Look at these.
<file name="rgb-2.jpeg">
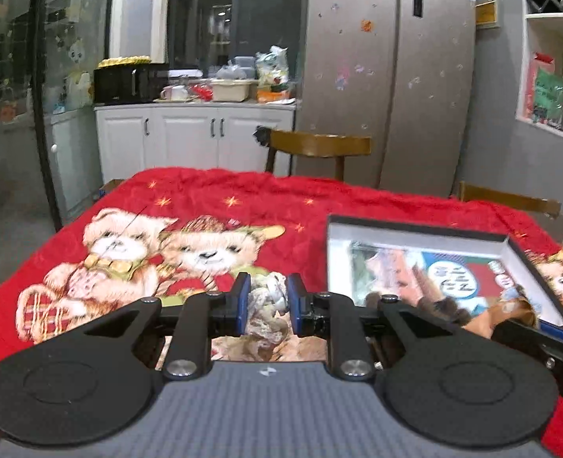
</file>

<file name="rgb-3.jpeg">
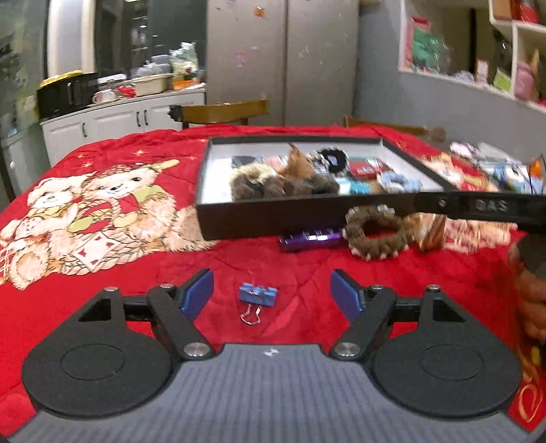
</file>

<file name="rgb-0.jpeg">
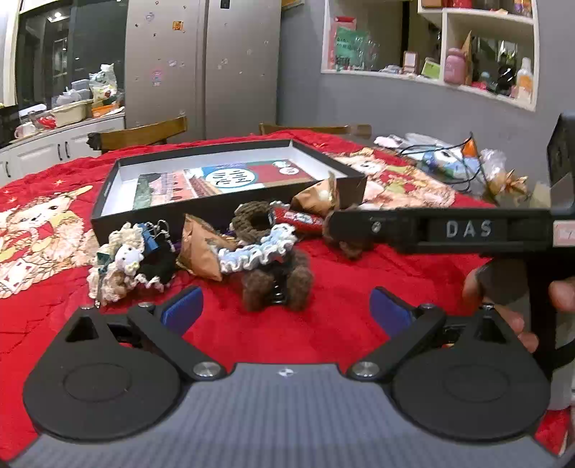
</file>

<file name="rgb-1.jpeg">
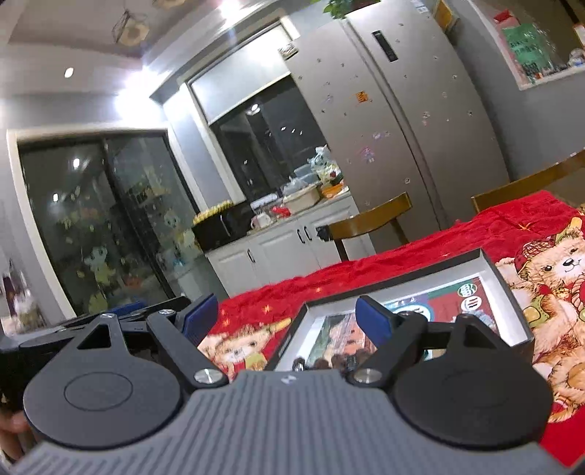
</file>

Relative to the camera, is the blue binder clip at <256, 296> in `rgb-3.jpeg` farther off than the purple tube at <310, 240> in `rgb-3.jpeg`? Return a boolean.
false
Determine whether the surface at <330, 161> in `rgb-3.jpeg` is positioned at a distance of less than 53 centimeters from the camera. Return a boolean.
true
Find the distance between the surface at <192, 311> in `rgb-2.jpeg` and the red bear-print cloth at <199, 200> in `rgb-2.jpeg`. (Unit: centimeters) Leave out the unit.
42.7
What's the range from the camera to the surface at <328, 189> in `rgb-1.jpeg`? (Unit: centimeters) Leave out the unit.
200.5
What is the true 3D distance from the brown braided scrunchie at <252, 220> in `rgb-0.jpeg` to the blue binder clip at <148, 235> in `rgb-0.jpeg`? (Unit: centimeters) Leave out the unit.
9.6
